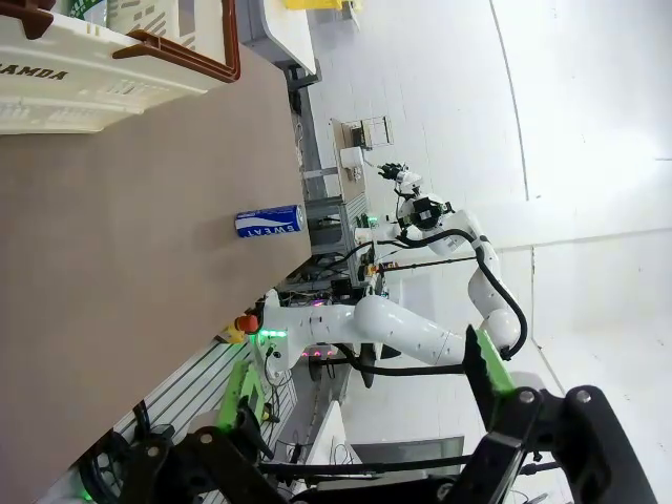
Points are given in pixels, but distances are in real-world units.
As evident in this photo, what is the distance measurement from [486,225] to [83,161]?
426.1 centimetres

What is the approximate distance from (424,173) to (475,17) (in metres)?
1.915

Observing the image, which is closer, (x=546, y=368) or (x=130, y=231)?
(x=130, y=231)

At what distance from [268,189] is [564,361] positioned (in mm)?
4140

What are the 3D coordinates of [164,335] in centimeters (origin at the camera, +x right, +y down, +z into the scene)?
(-23.8, 10.7, 48.3)

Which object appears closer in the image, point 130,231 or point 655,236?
point 130,231

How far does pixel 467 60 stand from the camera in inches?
141.07

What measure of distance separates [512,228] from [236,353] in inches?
153.12

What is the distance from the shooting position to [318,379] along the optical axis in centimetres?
383.3

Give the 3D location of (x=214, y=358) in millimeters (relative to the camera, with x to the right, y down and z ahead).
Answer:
(-280, 232, 826)

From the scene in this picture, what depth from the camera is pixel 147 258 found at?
467mm

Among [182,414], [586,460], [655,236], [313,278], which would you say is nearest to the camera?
[586,460]

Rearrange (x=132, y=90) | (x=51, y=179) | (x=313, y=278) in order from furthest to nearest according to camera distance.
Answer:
(x=313, y=278), (x=51, y=179), (x=132, y=90)

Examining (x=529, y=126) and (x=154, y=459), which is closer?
(x=154, y=459)

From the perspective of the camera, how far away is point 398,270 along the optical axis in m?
3.536

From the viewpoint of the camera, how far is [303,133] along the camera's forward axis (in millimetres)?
4215

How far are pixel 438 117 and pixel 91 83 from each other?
13.597ft

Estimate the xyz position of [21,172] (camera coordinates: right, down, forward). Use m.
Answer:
(-0.305, -0.083, 0.272)

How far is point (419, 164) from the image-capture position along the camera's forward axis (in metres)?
4.129

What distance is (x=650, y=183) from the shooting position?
3.283 meters

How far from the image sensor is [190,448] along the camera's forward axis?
9.0 centimetres

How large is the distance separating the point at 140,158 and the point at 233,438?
471mm

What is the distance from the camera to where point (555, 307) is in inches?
161.51
